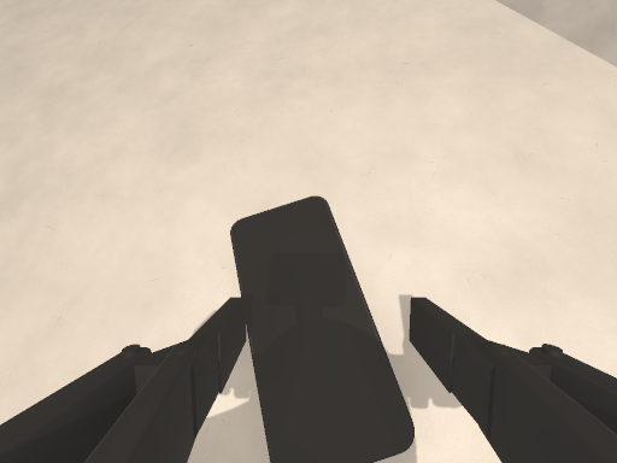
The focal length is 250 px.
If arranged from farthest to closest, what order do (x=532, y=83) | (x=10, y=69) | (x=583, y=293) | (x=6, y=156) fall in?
(x=10, y=69) > (x=6, y=156) > (x=532, y=83) > (x=583, y=293)

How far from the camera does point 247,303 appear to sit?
0.141m

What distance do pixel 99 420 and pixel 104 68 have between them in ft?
1.166

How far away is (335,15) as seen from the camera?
26.1 cm

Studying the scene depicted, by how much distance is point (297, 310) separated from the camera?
0.137 metres

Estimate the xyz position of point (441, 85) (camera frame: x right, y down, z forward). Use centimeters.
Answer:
(11.0, -12.1, 20.4)

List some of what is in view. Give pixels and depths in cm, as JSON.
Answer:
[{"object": "phone", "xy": [315, 341], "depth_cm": 12.9}]

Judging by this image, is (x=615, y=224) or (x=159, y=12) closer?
(x=615, y=224)

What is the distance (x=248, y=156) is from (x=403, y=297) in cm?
15.2

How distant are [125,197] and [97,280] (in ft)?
0.216

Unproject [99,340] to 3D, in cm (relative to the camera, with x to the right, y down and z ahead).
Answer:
(-12.8, 6.7, 15.1)

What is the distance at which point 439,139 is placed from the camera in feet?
0.597

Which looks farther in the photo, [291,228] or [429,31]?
[429,31]

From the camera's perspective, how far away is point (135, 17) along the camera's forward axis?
31.0 centimetres

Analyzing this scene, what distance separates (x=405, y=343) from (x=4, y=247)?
0.294 metres

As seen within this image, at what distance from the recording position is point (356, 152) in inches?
7.32

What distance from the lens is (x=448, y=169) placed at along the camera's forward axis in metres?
0.171

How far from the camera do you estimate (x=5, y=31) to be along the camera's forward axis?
336mm
